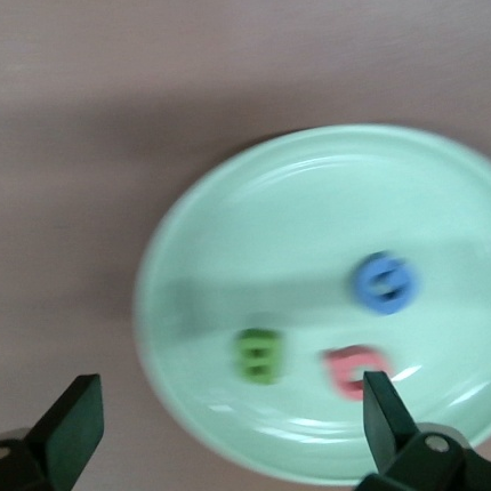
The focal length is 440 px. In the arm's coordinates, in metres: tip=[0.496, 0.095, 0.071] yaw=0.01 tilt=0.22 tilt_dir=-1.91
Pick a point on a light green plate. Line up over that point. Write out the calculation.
Light green plate: at (260, 248)
Where the gripper would land: (249, 289)
Gap right in the picture ≈ 0.005 m
Gap up in the picture ≈ 0.023 m
Picture right, in the arm's axes = (cos(yaw), sin(yaw)) = (cos(0.01), sin(0.01)) = (1.000, 0.010)
Picture up, in the arm's axes = (-sin(yaw), cos(yaw)) = (-0.010, 1.000)
Move = gap right * picture right + gap up * picture up = 0.005 * (1.000, 0.010) + 0.023 * (-0.010, 1.000) = (0.005, 0.023) m
Goal = tip + move = (0.496, 0.095) + (0.005, 0.023) = (0.501, 0.118) m
Distance to move = sqrt(0.005^2 + 0.023^2) = 0.024 m
Lined up to begin with (within 0.02 m)? 0.024 >= 0.02, so no
